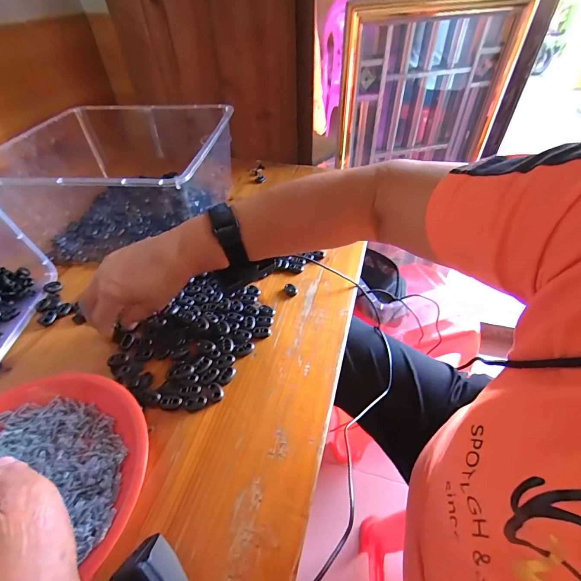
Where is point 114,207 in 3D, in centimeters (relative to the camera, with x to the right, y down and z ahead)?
(-31.1, -14.6, 58.2)

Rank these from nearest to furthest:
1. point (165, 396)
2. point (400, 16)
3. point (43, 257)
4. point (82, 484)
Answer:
1. point (82, 484)
2. point (165, 396)
3. point (43, 257)
4. point (400, 16)

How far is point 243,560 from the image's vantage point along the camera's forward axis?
246mm

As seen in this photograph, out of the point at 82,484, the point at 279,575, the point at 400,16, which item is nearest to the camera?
the point at 279,575

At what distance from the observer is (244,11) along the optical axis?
643mm

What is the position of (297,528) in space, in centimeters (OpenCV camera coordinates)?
(0.5, 19.0, 26.4)

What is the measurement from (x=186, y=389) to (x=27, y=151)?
453 mm

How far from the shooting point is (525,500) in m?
0.185

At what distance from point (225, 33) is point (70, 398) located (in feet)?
2.395

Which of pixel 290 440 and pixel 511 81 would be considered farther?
pixel 511 81

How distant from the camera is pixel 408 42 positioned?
65.9cm

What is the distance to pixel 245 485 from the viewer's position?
0.282m

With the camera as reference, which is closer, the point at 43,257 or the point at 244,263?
the point at 244,263

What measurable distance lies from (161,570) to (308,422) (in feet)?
0.528

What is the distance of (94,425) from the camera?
312 mm

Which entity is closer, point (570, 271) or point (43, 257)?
point (570, 271)

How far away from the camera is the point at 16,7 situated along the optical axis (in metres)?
0.896

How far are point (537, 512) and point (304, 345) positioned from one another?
9.55 inches

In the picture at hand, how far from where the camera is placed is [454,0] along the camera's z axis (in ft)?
1.851

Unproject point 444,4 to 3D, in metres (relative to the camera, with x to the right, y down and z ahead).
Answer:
(0.265, -0.492, 0.567)

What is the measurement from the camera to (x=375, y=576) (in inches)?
27.65

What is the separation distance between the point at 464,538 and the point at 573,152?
0.855 ft

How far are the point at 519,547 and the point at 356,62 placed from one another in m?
0.704
